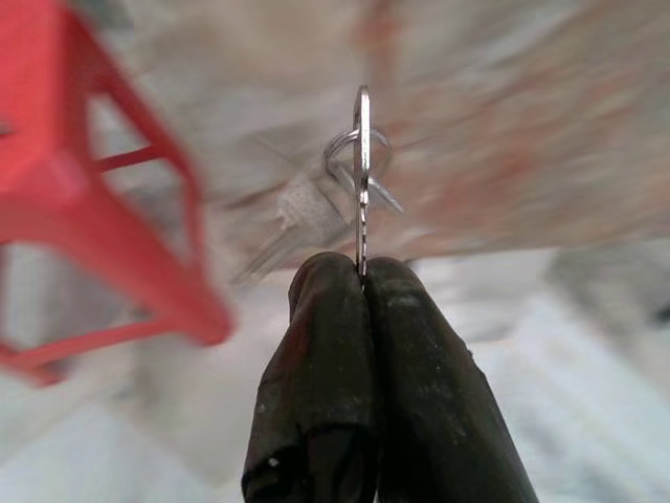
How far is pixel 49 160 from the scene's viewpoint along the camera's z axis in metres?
0.350

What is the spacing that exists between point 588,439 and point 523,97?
62.6cm

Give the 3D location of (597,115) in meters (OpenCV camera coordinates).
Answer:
(0.185, -0.088, 0.282)

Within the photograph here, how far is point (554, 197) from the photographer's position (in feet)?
1.226

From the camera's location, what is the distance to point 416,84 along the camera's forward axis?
246 millimetres

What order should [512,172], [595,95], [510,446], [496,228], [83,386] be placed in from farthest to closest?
[83,386] > [496,228] > [512,172] > [595,95] > [510,446]

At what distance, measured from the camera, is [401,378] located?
0.058 m

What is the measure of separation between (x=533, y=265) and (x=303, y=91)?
702 millimetres

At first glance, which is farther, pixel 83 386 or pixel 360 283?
pixel 83 386

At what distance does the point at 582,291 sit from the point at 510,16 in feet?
2.385

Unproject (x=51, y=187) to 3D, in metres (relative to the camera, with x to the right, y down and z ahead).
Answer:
(-0.232, -0.048, 0.348)

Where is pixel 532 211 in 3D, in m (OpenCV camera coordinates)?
(0.194, -0.031, 0.393)

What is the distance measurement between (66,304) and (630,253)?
1.098 m

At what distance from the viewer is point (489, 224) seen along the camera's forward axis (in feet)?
1.345

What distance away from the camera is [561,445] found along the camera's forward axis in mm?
638

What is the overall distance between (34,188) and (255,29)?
24.6cm

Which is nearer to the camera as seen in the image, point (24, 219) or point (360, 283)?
point (360, 283)

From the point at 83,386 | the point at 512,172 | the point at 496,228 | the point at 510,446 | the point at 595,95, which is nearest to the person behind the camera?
the point at 510,446

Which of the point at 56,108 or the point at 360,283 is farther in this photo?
the point at 56,108

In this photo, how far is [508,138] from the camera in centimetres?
29.6

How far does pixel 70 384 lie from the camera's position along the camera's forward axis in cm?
72.5

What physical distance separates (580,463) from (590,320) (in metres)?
0.263

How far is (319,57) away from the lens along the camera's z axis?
0.226 meters
